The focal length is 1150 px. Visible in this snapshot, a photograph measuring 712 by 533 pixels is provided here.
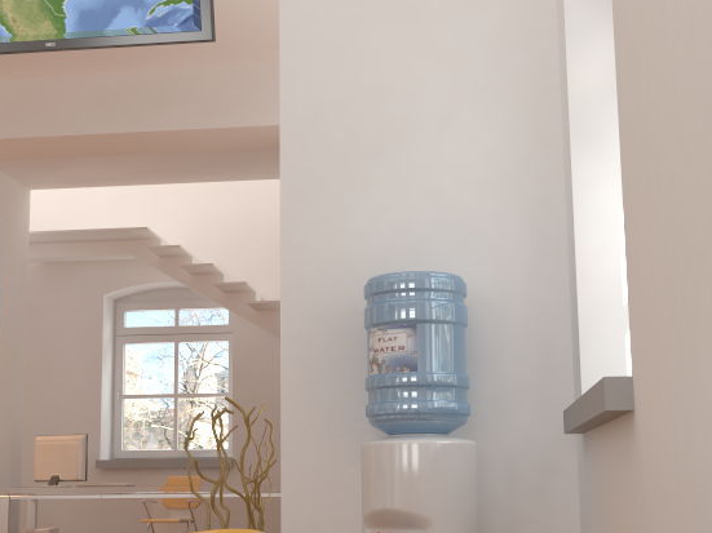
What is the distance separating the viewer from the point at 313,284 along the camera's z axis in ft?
14.8

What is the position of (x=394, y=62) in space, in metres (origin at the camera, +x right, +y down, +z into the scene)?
(0.16, -0.82, 4.64)

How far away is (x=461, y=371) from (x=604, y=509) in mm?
818

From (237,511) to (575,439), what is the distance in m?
6.93

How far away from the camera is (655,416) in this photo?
2.40 m

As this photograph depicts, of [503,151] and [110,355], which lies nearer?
[503,151]

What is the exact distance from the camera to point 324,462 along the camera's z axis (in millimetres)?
4375

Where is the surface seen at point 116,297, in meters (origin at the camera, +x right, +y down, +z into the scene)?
(-2.42, 0.31, 11.52)

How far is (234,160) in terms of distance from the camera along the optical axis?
9.43 metres

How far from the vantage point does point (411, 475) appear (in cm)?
388

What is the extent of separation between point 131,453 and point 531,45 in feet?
25.5

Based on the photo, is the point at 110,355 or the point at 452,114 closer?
the point at 452,114

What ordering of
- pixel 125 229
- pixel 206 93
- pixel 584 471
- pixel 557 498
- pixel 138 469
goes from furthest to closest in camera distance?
pixel 138 469 → pixel 125 229 → pixel 206 93 → pixel 557 498 → pixel 584 471

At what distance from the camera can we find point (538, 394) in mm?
4341

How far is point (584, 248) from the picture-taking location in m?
4.12

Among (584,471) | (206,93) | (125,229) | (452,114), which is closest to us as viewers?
(584,471)

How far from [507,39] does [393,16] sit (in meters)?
0.47

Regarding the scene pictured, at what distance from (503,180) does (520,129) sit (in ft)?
0.70

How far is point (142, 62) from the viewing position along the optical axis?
23.7ft

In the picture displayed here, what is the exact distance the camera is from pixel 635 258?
8.65 ft

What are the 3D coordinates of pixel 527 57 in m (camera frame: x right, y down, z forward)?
(0.68, -0.83, 4.59)

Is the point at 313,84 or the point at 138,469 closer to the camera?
the point at 313,84

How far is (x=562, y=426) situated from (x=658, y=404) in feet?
6.49
